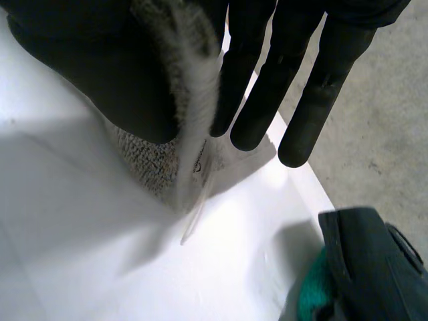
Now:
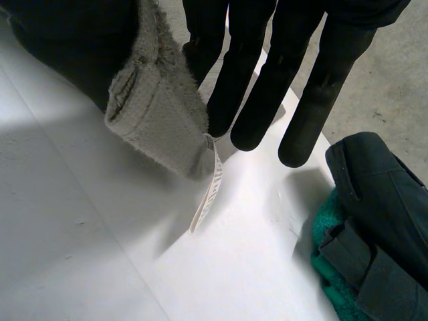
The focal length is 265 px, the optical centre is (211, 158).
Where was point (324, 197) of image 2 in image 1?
[313, 255]
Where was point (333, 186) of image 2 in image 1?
[323, 242]
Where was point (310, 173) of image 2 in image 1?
[301, 228]
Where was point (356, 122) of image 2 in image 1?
[352, 170]
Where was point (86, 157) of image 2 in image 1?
[42, 234]
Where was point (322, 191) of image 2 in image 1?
[312, 247]
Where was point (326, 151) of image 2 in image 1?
[319, 214]
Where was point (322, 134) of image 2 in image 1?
[316, 178]
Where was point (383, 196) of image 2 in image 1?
[378, 283]
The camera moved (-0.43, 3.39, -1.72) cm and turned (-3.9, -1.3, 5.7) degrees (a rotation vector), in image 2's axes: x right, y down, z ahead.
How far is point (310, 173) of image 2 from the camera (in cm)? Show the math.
Same point in image 1: (301, 228)
Lens distortion: small
With the camera's turn undone = (301, 228) rotated by (3.9, 1.3, -5.7) degrees = (312, 200)
Shift in y = 200 - 173 = 27 px
Pixels from centre = 200 - 158 = 42 px
Depth = (focal length · move down - pixels from centre · move ahead) / shift = (265 · 3.39 - 42 · (-1.72)) / 27 = (898.35 - (-72.24)) / 27 = 970.59 / 27 = 35.9 cm
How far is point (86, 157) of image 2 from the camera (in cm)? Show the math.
Same point in image 1: (42, 234)
Lens distortion: small
With the camera's turn undone = (42, 234) rotated by (3.9, 1.3, -5.7) degrees = (61, 229)
Shift in y = 229 - 157 = 72 px
Pixels from centre = 229 - 158 = 71 px
Depth = (focal length · move down - pixels from centre · move ahead) / shift = (265 · 3.39 - 71 · (-1.72)) / 72 = (898.35 - (-122.12)) / 72 = 1020.47 / 72 = 14.2 cm
